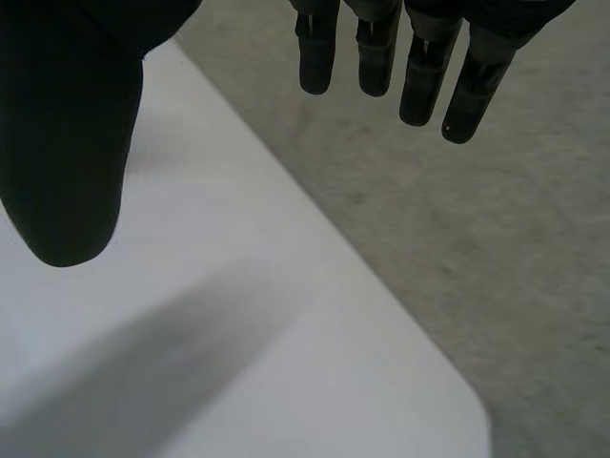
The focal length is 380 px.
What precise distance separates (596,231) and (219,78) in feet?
2.330

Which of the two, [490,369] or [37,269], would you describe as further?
[490,369]

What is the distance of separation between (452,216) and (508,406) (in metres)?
0.356

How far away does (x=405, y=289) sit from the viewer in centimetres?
69.6

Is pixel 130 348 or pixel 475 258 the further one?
pixel 475 258

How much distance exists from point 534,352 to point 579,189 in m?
0.276

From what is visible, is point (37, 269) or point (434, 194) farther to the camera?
point (434, 194)

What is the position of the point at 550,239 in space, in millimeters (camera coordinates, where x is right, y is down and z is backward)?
(385, 22, -577)

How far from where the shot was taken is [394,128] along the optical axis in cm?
64.2

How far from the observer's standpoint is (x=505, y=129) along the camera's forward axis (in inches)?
22.52

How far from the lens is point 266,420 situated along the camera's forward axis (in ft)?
1.115

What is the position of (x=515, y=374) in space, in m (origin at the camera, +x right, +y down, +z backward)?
(0.369, 0.256, -0.642)

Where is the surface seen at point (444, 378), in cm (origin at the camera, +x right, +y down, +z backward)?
(24.8, 26.5, -64.9)

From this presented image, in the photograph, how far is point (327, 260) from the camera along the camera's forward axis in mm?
636

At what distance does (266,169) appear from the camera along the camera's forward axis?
70.2 centimetres

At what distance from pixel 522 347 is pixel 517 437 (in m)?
0.177

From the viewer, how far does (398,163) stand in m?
0.652

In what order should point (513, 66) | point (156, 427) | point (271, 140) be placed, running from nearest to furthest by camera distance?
point (156, 427) → point (513, 66) → point (271, 140)

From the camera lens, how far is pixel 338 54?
65.4cm

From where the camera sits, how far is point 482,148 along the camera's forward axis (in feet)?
1.938

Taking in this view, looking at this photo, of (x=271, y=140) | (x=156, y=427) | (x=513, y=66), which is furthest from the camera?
(x=271, y=140)

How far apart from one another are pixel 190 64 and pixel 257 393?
0.669 meters

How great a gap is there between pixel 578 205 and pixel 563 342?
0.222 meters
